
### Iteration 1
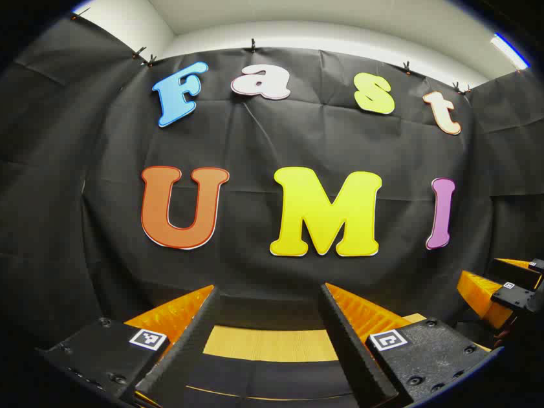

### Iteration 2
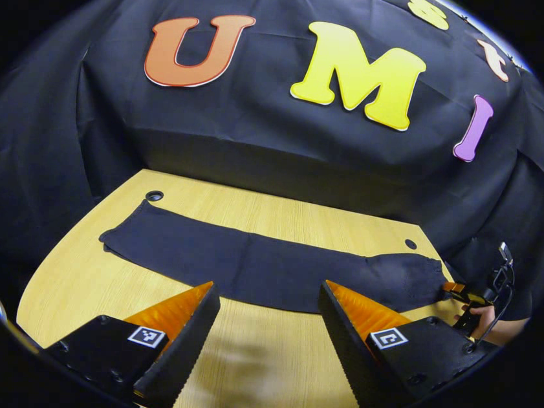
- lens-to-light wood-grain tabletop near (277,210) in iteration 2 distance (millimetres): 599
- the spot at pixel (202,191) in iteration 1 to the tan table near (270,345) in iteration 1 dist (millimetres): 566
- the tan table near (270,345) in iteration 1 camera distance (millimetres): 491
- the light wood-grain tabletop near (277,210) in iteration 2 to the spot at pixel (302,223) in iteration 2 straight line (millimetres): 87
